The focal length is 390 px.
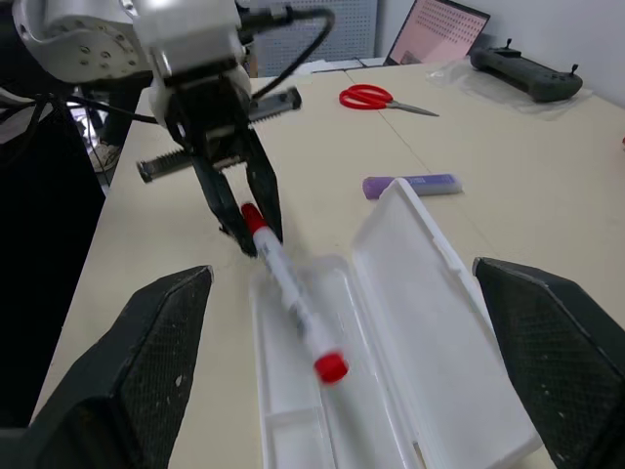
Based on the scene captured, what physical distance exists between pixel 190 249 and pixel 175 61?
219 mm

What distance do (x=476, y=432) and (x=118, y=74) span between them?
323mm

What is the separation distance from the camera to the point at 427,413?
242 millimetres

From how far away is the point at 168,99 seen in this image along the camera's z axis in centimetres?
22.0

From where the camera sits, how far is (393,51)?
49.21 inches

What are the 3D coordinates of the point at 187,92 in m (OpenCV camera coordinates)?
(-0.067, -0.081, 0.215)

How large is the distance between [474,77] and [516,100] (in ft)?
0.385

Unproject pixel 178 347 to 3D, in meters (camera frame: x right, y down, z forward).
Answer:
(-0.026, 0.023, 0.077)

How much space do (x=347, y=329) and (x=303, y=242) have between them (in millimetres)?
112

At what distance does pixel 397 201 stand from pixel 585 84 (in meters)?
0.685

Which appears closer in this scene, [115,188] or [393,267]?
[393,267]

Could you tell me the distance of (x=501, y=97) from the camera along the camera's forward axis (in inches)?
27.00

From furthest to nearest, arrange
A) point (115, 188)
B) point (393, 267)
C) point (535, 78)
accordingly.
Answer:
point (535, 78), point (115, 188), point (393, 267)

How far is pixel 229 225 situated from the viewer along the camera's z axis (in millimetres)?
244

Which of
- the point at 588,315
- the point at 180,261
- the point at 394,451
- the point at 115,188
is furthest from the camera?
the point at 115,188

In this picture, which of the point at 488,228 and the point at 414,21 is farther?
the point at 414,21

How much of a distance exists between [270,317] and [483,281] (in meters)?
0.235

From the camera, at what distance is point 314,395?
266 millimetres

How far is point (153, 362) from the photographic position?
0.066 meters

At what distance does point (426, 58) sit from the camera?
1.079 metres

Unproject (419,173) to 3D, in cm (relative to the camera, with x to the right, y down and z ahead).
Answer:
(14.5, -7.9, 49.1)

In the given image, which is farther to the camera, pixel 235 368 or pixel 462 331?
pixel 235 368

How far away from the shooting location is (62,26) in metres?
0.240
